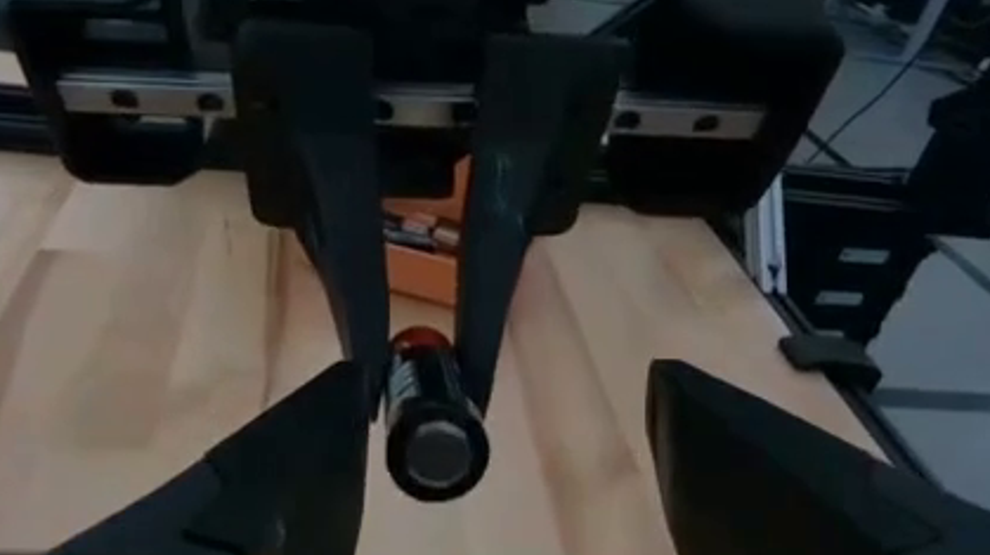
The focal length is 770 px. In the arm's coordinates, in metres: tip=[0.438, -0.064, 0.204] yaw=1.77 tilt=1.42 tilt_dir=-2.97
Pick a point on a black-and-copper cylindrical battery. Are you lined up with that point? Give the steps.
Black-and-copper cylindrical battery: pixel (435, 431)
Spot straight below the gripper: below the image
Offset right in the image ≈ -0.009 m
Offset up in the image ≈ -0.006 m, after correcting for the viewing angle (in raw pixels, the point is above the landing spot)
Image right, in the arm's axes = (cos(yaw), sin(yaw)) = (cos(1.77), sin(1.77)) = (-0.198, 0.980)
Image up, in the arm's axes = (-sin(yaw), cos(yaw)) = (-0.980, -0.198)
Move = offset right × image right + offset up × image up = -0.009 × (-0.198, 0.980) + (-0.006) × (-0.980, -0.198) = (0.008, -0.008) m
New position = tip + move = (0.438, -0.064) + (0.008, -0.008) = (0.446, -0.072) m
Distance to move = √(0.008² + (-0.008)²) = 0.011 m
Lined up (within 0.02 m)? 0.011 < 0.02, so yes
